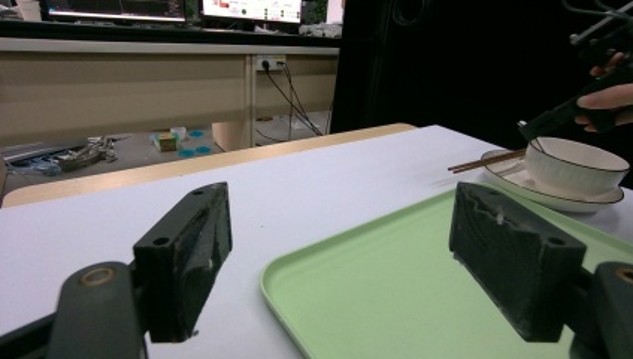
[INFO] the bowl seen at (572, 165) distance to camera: 413 mm.
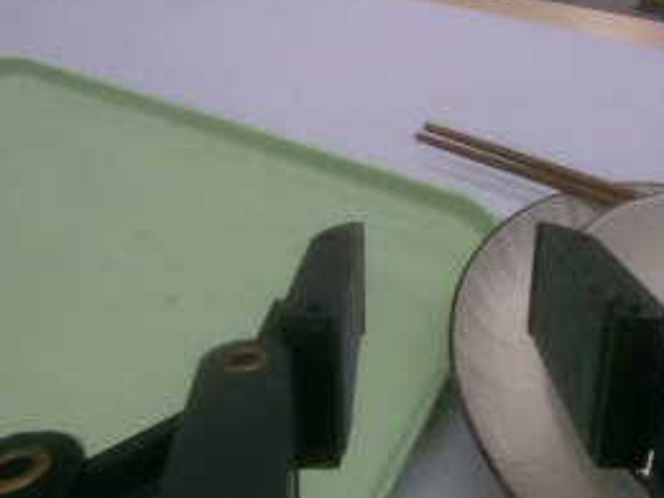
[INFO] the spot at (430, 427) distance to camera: 209 mm.
